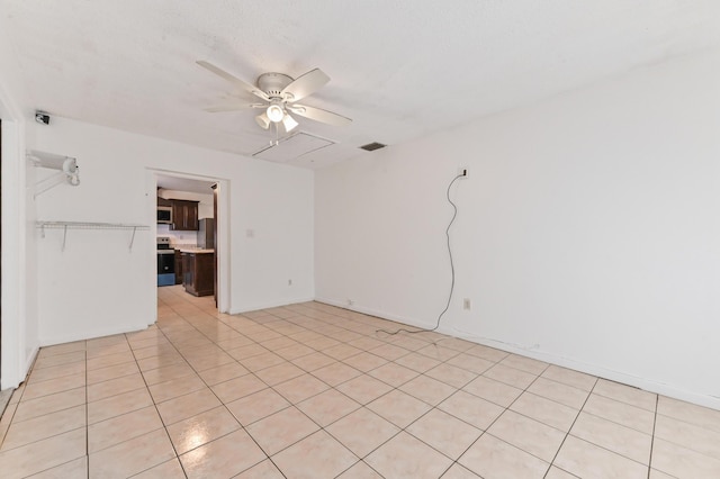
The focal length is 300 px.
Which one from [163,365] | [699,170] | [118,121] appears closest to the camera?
[699,170]

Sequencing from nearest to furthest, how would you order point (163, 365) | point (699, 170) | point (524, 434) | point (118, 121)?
point (524, 434)
point (699, 170)
point (163, 365)
point (118, 121)

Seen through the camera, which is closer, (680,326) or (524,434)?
(524,434)

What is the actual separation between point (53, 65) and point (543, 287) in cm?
447

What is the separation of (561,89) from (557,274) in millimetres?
1652

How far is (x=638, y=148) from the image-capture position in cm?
234

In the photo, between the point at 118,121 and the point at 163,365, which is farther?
the point at 118,121

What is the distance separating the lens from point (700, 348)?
211 centimetres

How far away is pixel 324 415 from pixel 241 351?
1.47 m

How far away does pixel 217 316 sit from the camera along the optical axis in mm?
4359

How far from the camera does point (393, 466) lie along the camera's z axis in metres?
1.51

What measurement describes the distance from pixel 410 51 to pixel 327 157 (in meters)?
2.77

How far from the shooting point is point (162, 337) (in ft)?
11.2

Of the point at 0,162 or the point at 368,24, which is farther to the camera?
the point at 0,162

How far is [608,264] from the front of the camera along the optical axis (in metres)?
2.48

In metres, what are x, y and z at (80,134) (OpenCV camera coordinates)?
(-3.11, -1.17, 3.30)

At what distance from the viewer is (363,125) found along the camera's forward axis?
340 cm

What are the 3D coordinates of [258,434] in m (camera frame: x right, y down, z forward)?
(-0.60, 1.15, 1.74)

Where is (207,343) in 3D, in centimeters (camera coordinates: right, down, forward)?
(-167, 114, 325)

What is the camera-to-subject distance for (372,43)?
6.52ft

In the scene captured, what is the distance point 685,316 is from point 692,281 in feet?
0.85

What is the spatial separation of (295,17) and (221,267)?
3.74 m

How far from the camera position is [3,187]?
2.21 m
